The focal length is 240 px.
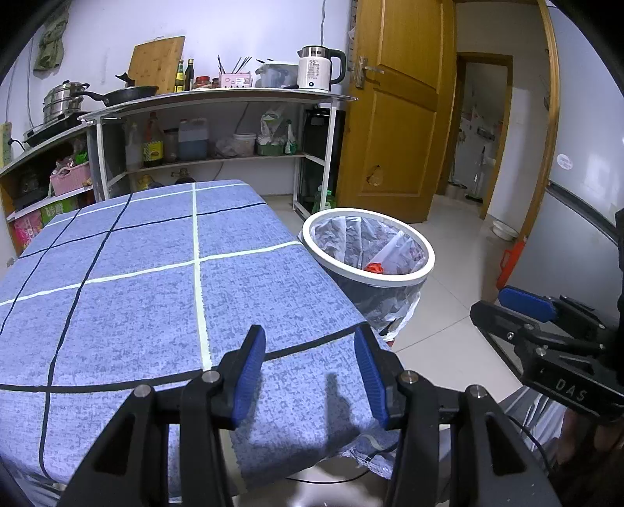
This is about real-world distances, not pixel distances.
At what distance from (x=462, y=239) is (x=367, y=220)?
4.600ft

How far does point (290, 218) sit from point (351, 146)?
561 mm

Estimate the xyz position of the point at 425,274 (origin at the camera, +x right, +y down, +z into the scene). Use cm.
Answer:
(18.0, 1.1, 33.8)

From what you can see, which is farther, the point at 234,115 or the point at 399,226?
the point at 234,115

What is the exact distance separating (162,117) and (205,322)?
122.3 cm

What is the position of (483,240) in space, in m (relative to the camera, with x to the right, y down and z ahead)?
(1.399, -0.213, 1.540)

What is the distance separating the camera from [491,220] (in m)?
1.95

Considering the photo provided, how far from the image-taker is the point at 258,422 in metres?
0.13

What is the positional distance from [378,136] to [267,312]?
123.4cm

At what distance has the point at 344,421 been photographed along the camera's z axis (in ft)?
0.44

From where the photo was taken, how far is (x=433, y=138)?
1235mm

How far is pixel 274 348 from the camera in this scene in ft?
0.60

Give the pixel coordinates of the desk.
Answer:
(137, 272)

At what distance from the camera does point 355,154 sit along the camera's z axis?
1123 millimetres

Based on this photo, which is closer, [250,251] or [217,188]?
[250,251]

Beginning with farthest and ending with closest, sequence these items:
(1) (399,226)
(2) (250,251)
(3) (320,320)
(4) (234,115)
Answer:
(4) (234,115)
(1) (399,226)
(2) (250,251)
(3) (320,320)

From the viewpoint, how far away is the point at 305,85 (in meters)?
0.78

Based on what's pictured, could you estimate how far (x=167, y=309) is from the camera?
0.20 m
